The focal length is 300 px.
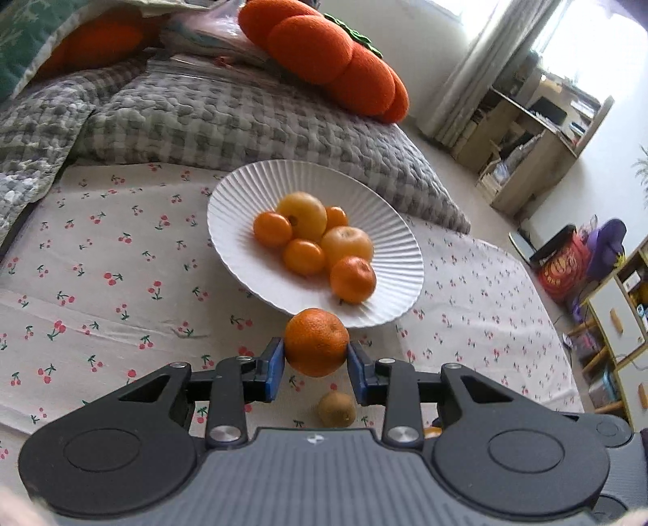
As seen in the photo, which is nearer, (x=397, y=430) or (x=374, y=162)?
(x=397, y=430)

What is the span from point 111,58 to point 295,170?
408 millimetres

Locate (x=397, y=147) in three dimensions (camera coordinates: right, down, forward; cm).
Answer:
(12.8, -20.0, 42.8)

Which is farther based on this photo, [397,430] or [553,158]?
[553,158]

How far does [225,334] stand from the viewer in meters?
0.22

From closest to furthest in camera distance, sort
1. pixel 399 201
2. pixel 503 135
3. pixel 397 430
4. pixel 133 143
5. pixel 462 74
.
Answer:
1. pixel 397 430
2. pixel 133 143
3. pixel 399 201
4. pixel 462 74
5. pixel 503 135

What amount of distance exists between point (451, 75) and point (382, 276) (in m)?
2.33

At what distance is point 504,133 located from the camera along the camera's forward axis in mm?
1871

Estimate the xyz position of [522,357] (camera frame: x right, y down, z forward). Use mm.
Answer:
(294, 114, 341)

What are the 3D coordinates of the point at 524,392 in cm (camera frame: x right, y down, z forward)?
(27.3, 15.0, 30.0)

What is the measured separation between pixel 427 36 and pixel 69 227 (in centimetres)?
249.6

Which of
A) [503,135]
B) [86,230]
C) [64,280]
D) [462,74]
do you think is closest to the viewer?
[64,280]

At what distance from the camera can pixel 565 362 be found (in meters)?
0.38

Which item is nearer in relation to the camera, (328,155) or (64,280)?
(64,280)

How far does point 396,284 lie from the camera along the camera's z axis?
0.27m

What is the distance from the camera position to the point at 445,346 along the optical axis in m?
0.30

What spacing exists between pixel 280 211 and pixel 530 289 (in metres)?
0.50

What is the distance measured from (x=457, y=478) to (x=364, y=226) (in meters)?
0.30

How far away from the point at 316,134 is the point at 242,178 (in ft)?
0.45

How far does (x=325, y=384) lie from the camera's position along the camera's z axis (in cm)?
22.5

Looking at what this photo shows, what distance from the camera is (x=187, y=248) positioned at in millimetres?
256

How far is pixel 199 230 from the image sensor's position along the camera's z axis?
0.900 ft

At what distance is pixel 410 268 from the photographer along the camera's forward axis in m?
0.29
